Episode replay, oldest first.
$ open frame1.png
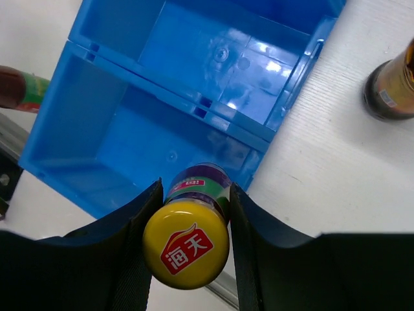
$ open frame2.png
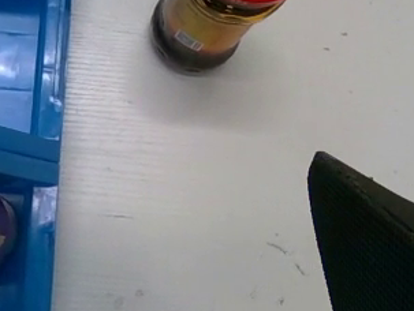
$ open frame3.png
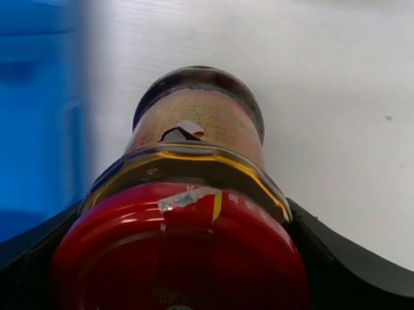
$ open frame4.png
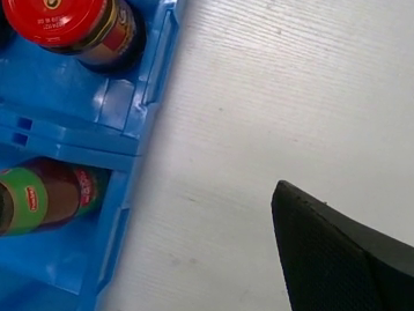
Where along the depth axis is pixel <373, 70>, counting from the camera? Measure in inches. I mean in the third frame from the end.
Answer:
17.4 in
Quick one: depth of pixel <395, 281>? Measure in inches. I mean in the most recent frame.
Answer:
3.1 in
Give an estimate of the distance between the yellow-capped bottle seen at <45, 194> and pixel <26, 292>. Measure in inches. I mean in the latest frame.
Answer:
5.9 in
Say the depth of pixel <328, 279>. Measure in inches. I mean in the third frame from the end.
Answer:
5.5 in
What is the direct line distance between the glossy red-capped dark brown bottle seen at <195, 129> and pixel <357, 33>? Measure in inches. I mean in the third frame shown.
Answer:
7.0 in
